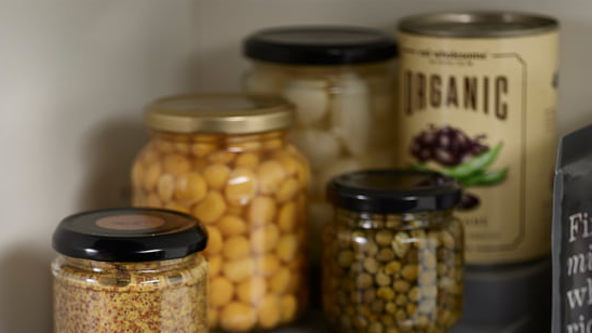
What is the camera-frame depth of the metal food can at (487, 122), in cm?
117.1
